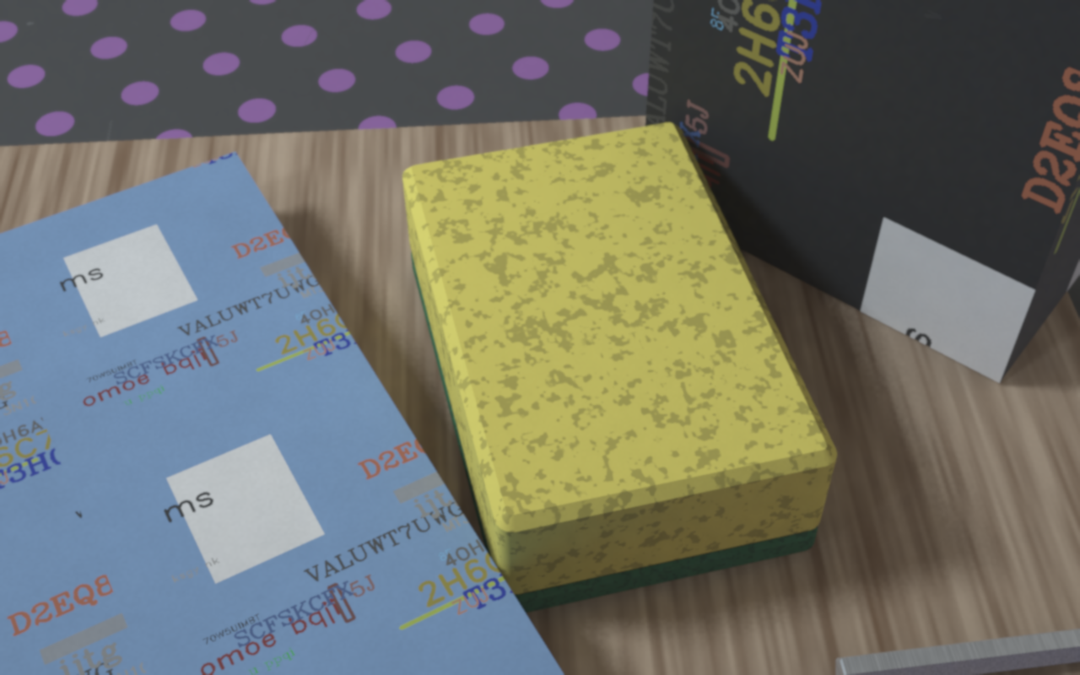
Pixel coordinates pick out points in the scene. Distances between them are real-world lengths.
<question>Checking: how far is the spot at pixel (232,381) from the spot at pixel (980,617)? Roughly is fine.</question>
<answer>The distance is about 0.14 metres.</answer>
<question>For my depth test, please say which of the spot at pixel (980,617) and the spot at pixel (234,191) is the farther object.</question>
<answer>My answer is the spot at pixel (234,191).</answer>
<question>Along the viewing direction, how far away is the spot at pixel (807,276)? Roughly is fine.</question>
<answer>The depth is 0.30 metres.</answer>
<question>In this picture, how far from the camera is the sponge located at (610,367)? Roughly is fine.</question>
<answer>The camera is 0.25 metres from the sponge located at (610,367).</answer>
<question>what is distance of the spot at pixel (464,480) to the camera
Roughly is fine.</question>
<answer>About 0.27 metres.</answer>
<question>The sponge located at (610,367) from the spot at pixel (807,276), distance? Roughly is fine.</question>
<answer>~0.07 metres</answer>
<question>Give me the direct distance from the spot at pixel (464,480) to the spot at pixel (234,191). Roughly is fine.</question>
<answer>Close to 0.08 metres.</answer>
<question>Estimate, in the real 3D scene, the distance from the spot at pixel (775,482) to the spot at pixel (315,623). Roughly is fine.</question>
<answer>My estimate is 0.08 metres.</answer>
